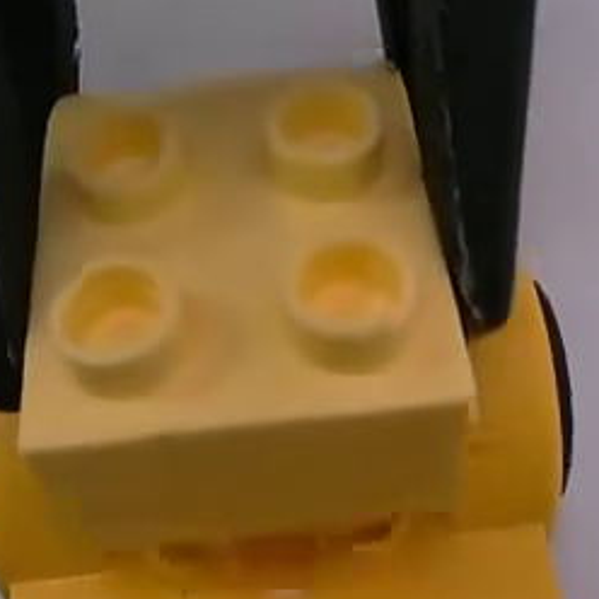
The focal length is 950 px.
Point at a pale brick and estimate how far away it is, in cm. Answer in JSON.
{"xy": [245, 404], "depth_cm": 6.9}
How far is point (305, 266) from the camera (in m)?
0.07
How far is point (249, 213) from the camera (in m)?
0.08
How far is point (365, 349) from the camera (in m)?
0.07
